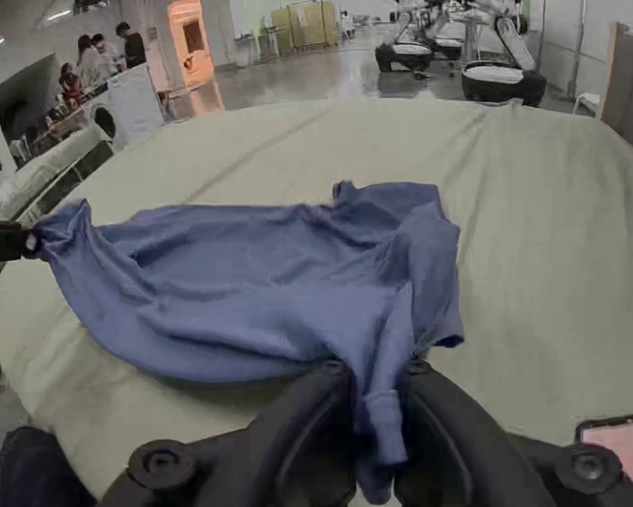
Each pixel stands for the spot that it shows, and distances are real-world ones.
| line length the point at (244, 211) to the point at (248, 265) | 4.7 inches |
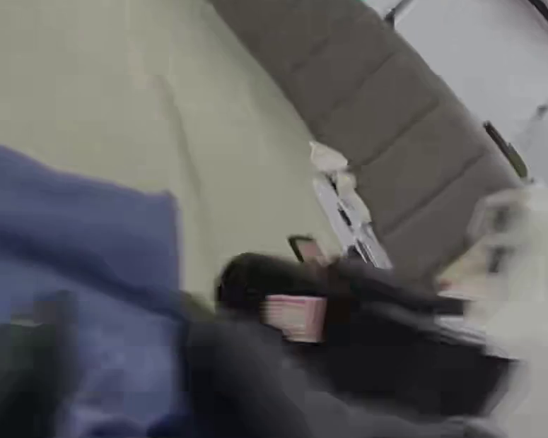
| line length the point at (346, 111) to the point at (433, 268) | 17.4 inches |
